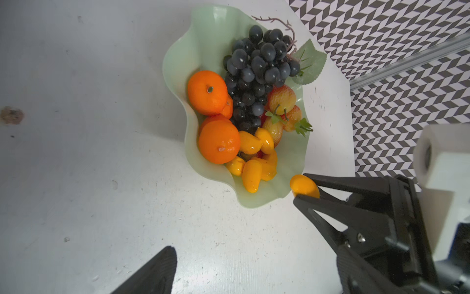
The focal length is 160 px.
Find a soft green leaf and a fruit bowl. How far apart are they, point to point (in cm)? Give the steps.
Soft green leaf: pixel (312, 58), depth ≈ 22.9 cm
Fruit bowl: pixel (221, 25), depth ≈ 18.6 cm
Gap across the image ≈ 12.1 cm
Depth gap = 22.9 - 18.6 = 4.3 cm
Distance = √(gap across the image² + depth gap²) = √(12.1² + 4.3²) = 12.8 cm
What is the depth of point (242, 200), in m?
0.188
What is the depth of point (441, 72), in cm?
54.3
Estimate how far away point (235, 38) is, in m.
0.206
